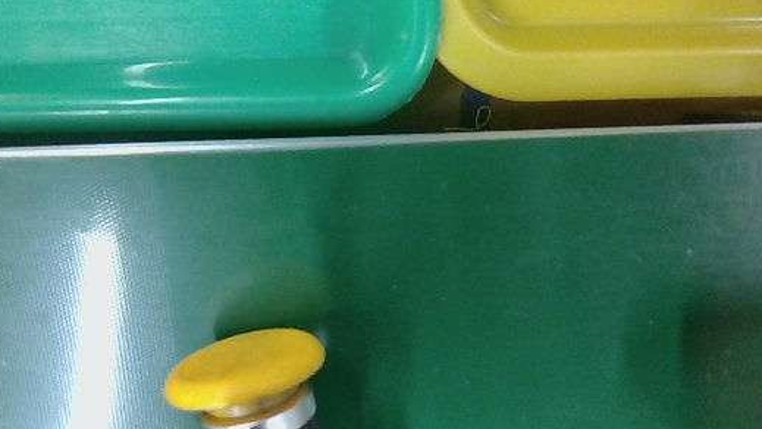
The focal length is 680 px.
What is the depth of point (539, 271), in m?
0.179
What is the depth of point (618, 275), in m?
0.180
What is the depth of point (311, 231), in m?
0.176
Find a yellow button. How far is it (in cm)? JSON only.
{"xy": [248, 368], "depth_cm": 16.1}
